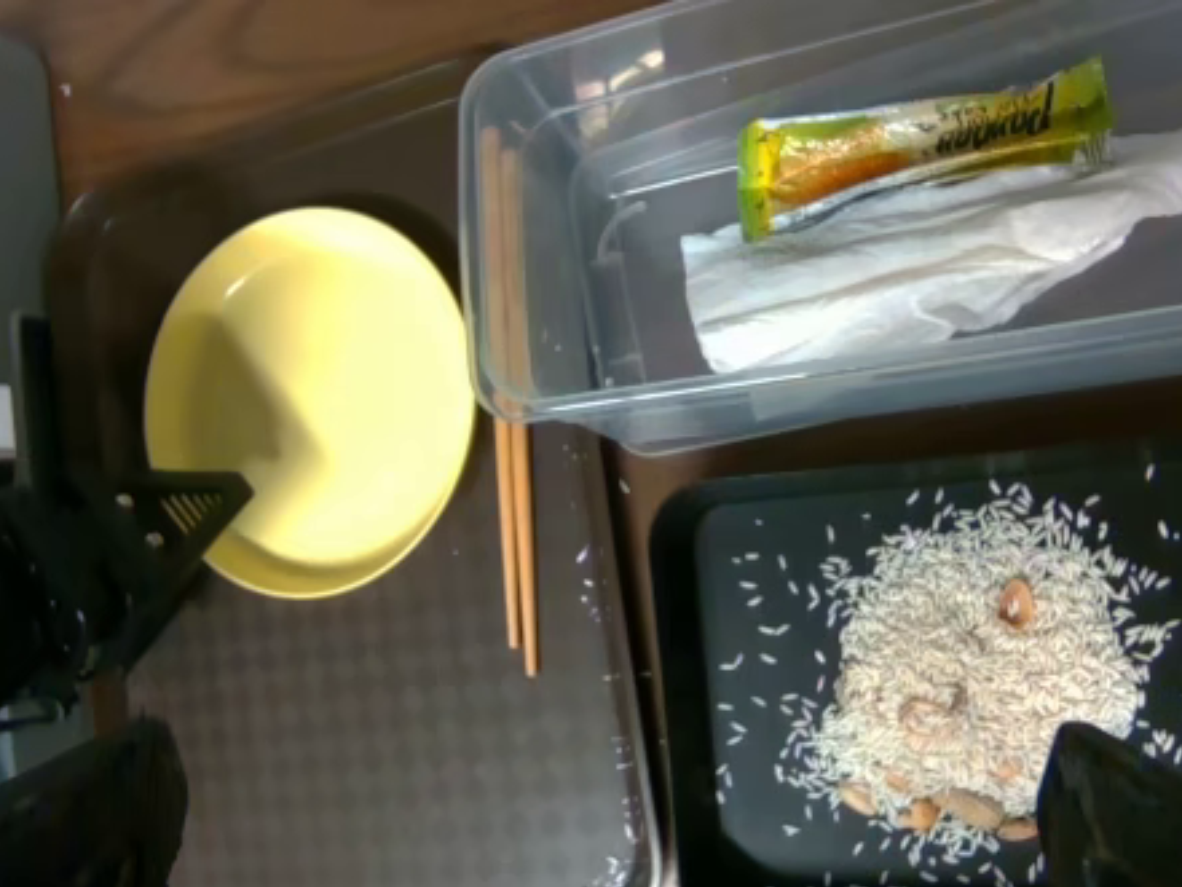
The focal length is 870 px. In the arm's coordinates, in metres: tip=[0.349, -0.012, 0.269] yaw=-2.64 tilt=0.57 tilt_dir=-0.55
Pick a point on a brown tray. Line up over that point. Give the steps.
Brown tray: at (392, 778)
Going straight down, the gripper lands at: (807, 603)
Gap right in the image ≈ -0.192 m
Gap up in the image ≈ -0.088 m
Image right, in the arm's axes = (cos(yaw), sin(yaw)) = (cos(-2.64), sin(-2.64)) = (-0.877, -0.481)
Image up, in the arm's axes = (-sin(yaw), cos(yaw)) = (0.481, -0.877)
Move = gap right × image right + gap up × image up = -0.192 × (-0.877, -0.481) + (-0.088) × (0.481, -0.877) = (0.126, 0.170) m
Target = tip + move = (0.349, -0.012) + (0.126, 0.170) = (0.475, 0.158) m
Length of the move = √(0.126² + 0.170²) = 0.212 m
Lined up already (within 0.02 m)? 0.212 ≥ 0.02, so no
